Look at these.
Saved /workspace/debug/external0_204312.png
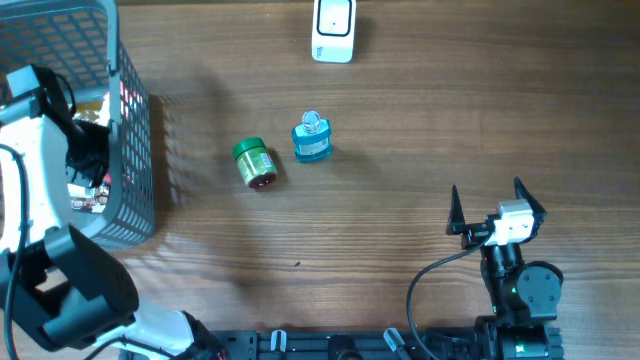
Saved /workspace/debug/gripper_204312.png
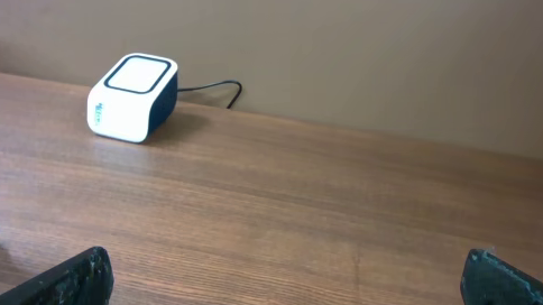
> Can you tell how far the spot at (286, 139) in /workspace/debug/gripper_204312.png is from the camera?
56.1 cm
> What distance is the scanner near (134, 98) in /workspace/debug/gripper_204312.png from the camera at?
48.0 cm
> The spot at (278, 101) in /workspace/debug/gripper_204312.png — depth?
62.4 cm
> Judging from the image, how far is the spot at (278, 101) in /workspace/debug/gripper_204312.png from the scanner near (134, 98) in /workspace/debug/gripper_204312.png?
24.1 cm
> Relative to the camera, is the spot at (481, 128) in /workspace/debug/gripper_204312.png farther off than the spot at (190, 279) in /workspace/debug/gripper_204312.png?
yes
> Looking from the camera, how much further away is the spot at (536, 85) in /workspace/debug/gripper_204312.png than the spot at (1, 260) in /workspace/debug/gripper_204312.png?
24.6 cm
